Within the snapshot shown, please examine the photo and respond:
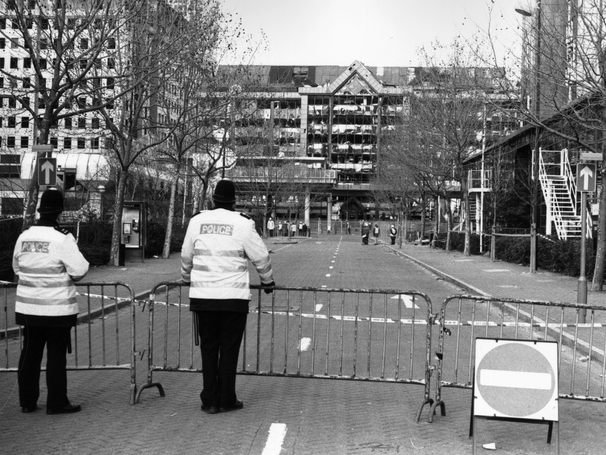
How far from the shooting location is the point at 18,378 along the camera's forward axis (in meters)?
6.46

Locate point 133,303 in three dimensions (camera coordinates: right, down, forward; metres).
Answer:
(-1.58, 0.71, 7.07)

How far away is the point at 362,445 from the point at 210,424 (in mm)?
1292

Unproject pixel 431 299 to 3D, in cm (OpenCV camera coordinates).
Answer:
(269, 150, 1582)

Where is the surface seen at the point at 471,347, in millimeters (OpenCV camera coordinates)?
(1546, 1105, 6925)

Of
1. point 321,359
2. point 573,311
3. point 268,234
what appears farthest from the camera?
point 268,234

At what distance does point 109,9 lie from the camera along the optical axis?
16.9 meters

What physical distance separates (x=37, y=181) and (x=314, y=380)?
953 cm

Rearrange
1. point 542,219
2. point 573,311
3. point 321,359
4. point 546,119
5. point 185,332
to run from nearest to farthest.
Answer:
point 321,359, point 185,332, point 573,311, point 546,119, point 542,219

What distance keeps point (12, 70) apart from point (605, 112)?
176ft

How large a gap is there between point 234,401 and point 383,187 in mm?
69913

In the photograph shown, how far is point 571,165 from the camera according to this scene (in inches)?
1437

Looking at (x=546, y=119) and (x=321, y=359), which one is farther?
(x=546, y=119)

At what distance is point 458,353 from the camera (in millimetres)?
7073

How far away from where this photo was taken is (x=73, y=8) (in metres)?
18.6

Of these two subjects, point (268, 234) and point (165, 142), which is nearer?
point (165, 142)

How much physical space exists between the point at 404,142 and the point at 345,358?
111ft

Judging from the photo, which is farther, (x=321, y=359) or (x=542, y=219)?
(x=542, y=219)

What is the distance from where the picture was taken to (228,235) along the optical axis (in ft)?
20.6

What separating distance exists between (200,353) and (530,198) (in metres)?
37.8

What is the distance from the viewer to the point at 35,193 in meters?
15.8

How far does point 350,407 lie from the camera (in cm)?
679

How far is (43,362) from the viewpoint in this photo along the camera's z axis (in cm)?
891
